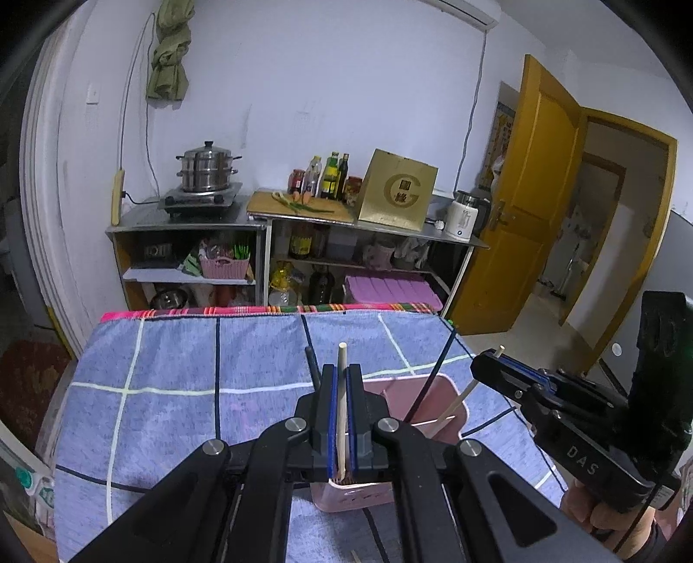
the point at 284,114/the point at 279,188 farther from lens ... point at 279,188
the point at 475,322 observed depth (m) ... 1.720
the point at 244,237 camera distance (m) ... 1.058
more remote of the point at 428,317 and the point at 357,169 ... point at 357,169
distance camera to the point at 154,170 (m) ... 1.070
